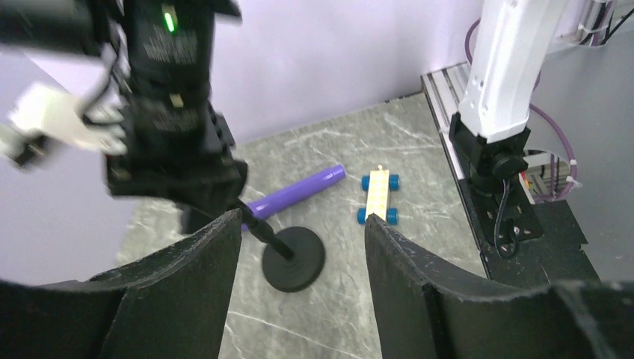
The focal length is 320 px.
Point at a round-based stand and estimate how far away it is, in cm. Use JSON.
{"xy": [291, 274], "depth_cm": 51.5}
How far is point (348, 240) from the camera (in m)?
0.53
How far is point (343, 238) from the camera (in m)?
0.54
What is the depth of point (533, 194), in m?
0.47
